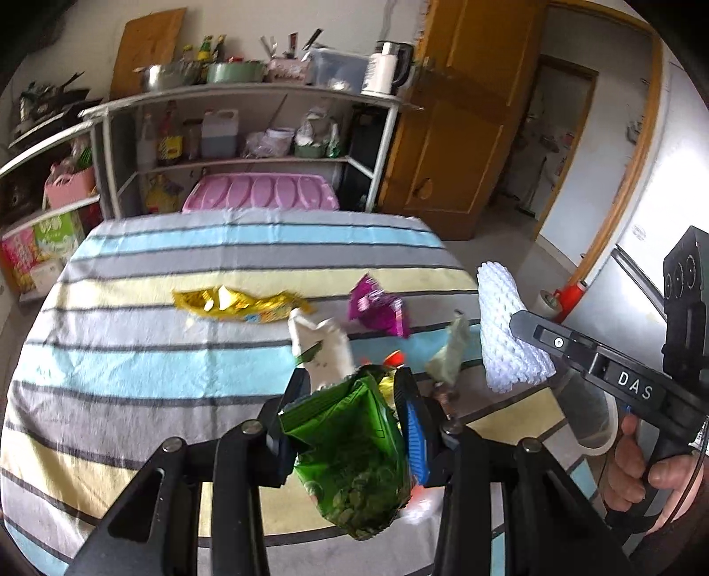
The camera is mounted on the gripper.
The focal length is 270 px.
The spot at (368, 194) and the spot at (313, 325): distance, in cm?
101.9 cm
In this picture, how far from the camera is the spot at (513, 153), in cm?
232.1 cm
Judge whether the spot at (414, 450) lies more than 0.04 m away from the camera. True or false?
true
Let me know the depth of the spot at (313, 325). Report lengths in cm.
20.6 cm
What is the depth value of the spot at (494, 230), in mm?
1998 mm
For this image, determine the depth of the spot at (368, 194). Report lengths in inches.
43.2 in
